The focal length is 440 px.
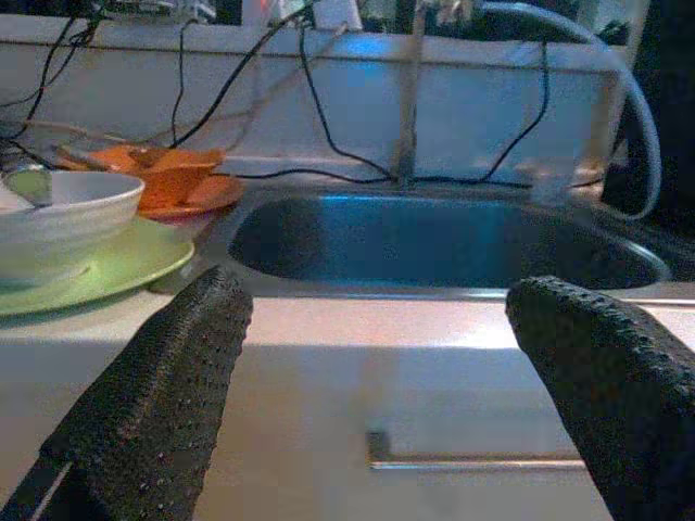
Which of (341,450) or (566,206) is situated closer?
(341,450)

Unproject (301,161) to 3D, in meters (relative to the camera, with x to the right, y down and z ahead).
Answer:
(-0.082, -0.172, 0.757)

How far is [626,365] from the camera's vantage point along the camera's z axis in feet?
0.216

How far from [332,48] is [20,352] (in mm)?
585

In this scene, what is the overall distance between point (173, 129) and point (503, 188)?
1.852ft

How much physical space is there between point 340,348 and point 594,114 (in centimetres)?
69.4

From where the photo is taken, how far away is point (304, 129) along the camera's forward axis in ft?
2.399

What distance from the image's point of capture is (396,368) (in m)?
0.289

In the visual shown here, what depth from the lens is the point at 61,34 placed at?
2.138 ft

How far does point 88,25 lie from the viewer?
0.641 meters

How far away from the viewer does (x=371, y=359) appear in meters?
0.286

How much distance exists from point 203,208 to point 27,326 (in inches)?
11.24

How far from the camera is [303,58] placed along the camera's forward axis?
678 millimetres

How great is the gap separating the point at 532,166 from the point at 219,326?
2.608 feet

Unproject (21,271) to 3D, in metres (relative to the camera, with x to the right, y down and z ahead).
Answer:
(-0.228, 0.007, 0.304)

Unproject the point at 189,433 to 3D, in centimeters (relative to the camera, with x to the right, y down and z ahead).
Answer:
(-2.6, 2.8, 7.1)

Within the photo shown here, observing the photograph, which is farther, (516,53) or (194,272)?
(516,53)

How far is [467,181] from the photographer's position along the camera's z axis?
30.43 inches

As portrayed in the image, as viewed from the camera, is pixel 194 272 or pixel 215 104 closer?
pixel 194 272

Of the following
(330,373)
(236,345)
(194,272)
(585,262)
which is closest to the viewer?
(236,345)

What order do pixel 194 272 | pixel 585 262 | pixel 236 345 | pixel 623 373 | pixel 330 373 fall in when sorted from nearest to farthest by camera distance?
pixel 623 373 < pixel 236 345 < pixel 330 373 < pixel 194 272 < pixel 585 262

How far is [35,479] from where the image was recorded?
0.052 metres
